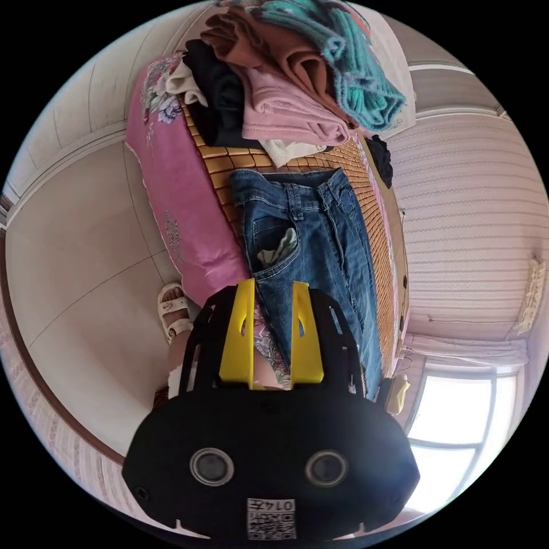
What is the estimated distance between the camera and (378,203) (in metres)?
0.654

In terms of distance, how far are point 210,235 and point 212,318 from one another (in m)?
0.120

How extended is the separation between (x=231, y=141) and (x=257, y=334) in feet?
0.822

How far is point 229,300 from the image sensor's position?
3.83 inches

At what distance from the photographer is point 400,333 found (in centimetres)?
111.0

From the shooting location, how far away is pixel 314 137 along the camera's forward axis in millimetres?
184

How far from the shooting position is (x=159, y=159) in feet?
0.481

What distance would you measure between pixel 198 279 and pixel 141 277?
0.394m

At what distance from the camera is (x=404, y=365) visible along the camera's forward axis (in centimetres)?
144.5

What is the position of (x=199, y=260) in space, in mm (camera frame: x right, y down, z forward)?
(-91, -24, 179)

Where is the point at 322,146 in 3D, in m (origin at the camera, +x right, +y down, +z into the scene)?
(0.086, -0.249, 0.231)

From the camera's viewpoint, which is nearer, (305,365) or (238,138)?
(305,365)

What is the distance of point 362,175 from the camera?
0.523m

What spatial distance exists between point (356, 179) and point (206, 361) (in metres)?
0.640

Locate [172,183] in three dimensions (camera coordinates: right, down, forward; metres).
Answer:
(-0.133, -0.124, 0.160)

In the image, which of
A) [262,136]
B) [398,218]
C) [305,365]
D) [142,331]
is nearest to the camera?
[305,365]

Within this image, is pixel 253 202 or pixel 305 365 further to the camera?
pixel 253 202

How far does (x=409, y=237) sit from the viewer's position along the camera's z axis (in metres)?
1.299

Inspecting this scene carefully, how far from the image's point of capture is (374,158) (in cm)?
76.8

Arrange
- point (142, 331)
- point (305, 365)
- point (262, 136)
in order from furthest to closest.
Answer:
1. point (142, 331)
2. point (262, 136)
3. point (305, 365)

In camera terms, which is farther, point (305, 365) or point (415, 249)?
point (415, 249)

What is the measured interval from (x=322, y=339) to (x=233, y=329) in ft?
0.149

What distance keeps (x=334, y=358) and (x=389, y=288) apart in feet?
2.772
